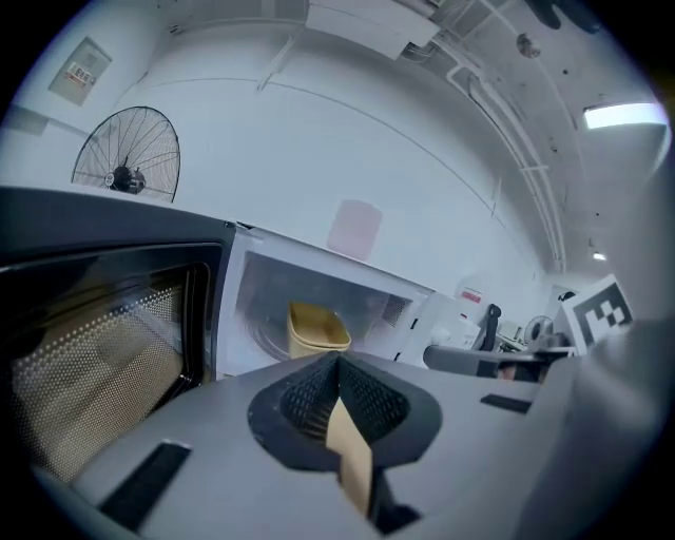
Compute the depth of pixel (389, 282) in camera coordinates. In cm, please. The depth is 24.5 centimetres.
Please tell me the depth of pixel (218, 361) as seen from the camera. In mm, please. Looks like 191 millimetres.
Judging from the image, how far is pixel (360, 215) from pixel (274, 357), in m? I'd say 0.287 metres.
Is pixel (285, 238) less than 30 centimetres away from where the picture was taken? Yes.
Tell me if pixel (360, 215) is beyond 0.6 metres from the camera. No.
